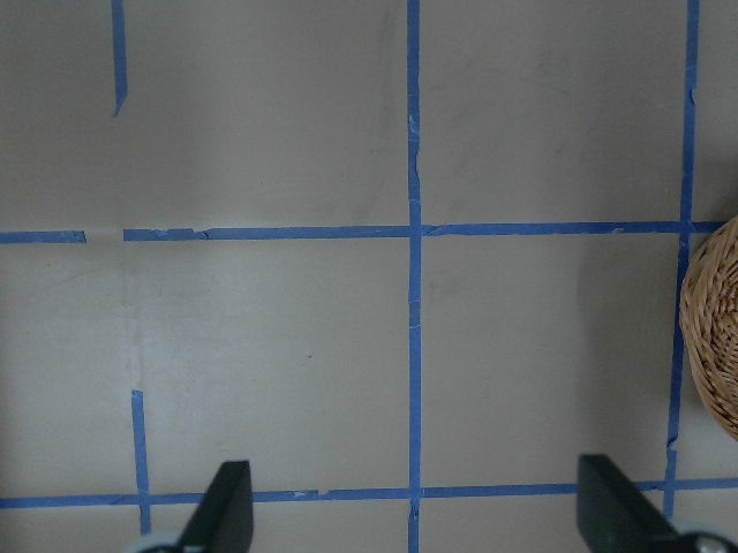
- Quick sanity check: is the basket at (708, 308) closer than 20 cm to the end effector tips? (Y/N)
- N.
